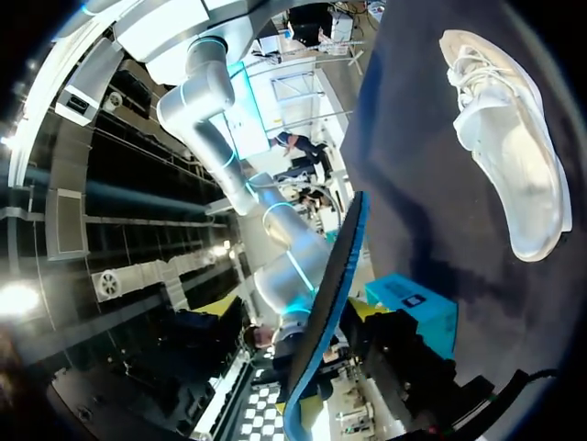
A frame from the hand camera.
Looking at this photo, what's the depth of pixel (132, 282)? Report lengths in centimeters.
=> 283.9 centimeters
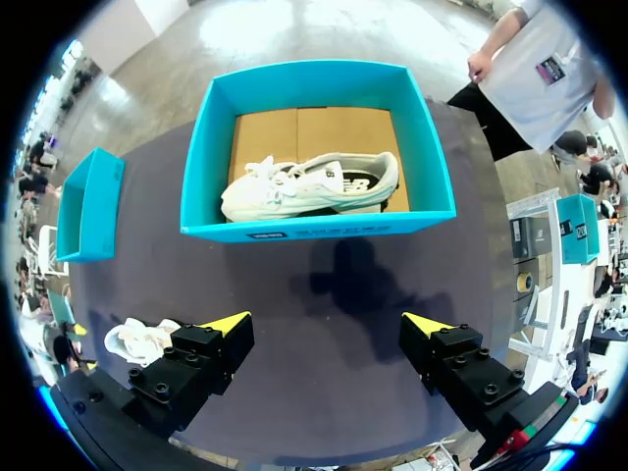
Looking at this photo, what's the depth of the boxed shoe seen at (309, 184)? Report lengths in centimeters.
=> 26.4 centimeters
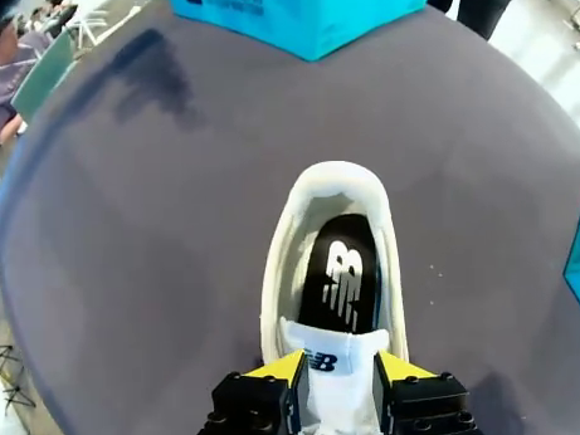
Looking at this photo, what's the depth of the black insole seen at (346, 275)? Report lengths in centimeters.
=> 17.3 centimeters
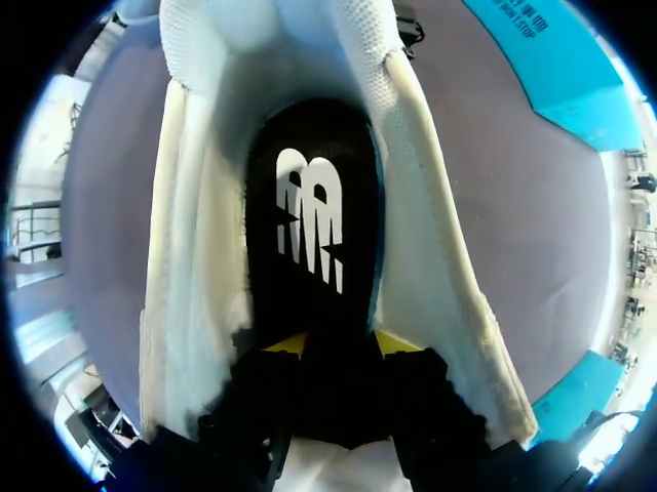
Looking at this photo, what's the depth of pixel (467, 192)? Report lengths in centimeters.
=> 12.6 centimeters
